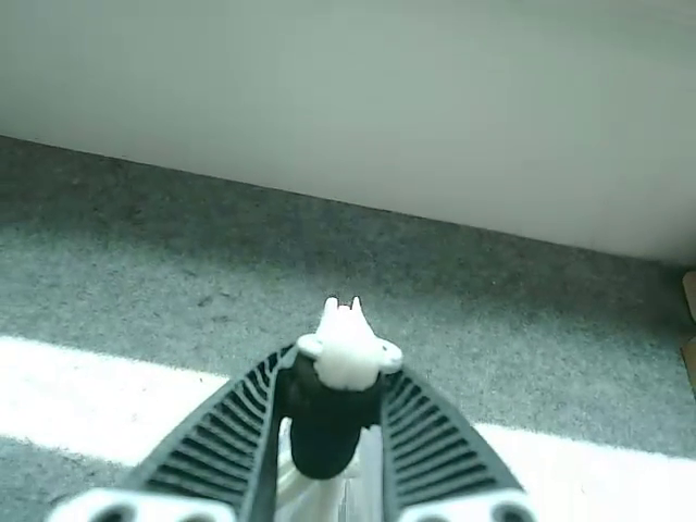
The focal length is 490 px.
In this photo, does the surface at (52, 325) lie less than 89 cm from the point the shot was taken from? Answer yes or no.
Yes.
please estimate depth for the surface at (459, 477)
8.1 cm.
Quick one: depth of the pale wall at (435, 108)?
38.9 cm.
